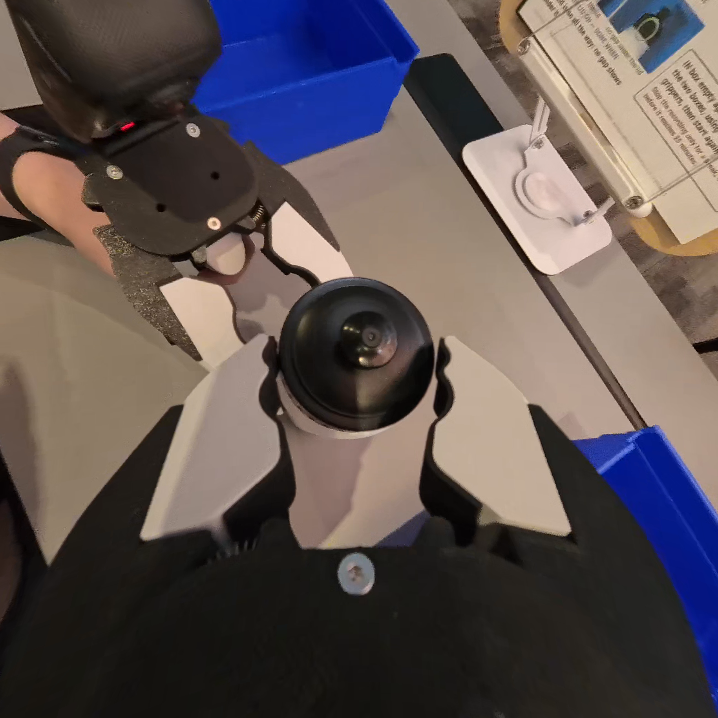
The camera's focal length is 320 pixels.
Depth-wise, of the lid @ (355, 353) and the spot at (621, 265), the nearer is the lid @ (355, 353).
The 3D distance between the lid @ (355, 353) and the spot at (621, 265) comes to 0.543 m.
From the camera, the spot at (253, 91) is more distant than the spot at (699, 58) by 0.148 m.
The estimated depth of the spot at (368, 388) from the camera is 0.120 m.
